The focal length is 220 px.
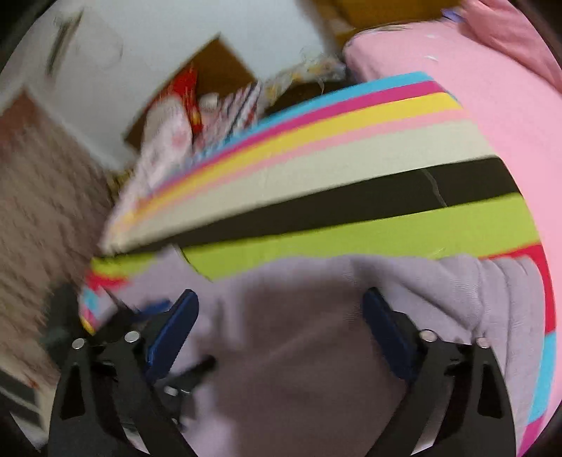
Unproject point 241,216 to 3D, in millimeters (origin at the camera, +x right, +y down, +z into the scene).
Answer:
(-48, -21, 259)

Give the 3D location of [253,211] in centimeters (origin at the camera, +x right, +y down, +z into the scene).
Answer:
(-3.3, -2.6, 25.2)

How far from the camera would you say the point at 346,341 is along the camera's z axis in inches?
4.76

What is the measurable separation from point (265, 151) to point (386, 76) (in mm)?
488

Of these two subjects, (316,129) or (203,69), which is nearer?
(316,129)

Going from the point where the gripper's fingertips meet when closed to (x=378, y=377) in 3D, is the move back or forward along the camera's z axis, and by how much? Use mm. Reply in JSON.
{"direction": "back", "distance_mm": 30}

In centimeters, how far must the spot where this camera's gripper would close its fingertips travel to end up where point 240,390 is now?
9.2

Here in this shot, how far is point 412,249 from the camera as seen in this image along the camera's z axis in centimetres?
13.9

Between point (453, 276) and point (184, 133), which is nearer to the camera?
point (453, 276)

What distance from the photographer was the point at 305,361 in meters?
0.13

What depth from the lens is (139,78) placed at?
44.06 inches

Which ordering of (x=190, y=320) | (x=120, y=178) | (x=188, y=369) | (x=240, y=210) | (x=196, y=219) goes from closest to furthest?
(x=190, y=320) → (x=188, y=369) → (x=240, y=210) → (x=196, y=219) → (x=120, y=178)

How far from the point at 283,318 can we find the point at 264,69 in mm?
1546

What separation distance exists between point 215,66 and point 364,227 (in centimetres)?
155.7

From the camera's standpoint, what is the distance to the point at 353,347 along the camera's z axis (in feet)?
0.38

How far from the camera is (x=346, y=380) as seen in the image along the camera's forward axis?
0.352ft

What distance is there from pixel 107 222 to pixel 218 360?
7.889ft

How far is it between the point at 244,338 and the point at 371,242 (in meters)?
0.13

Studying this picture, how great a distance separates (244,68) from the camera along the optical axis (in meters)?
1.13

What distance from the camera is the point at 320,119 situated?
0.902 feet

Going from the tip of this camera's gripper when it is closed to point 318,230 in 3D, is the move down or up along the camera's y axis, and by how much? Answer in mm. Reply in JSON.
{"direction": "up", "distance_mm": 39}

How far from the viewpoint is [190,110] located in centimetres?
111.6

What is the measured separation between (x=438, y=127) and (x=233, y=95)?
1.54 m

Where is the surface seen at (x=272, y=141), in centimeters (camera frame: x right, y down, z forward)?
(-1.4, -14.2, 31.1)

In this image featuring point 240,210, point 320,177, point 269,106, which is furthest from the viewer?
point 269,106

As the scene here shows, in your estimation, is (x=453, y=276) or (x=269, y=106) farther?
(x=269, y=106)

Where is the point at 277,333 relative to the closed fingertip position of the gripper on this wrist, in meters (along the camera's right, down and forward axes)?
(-0.004, 0.036, 0.016)
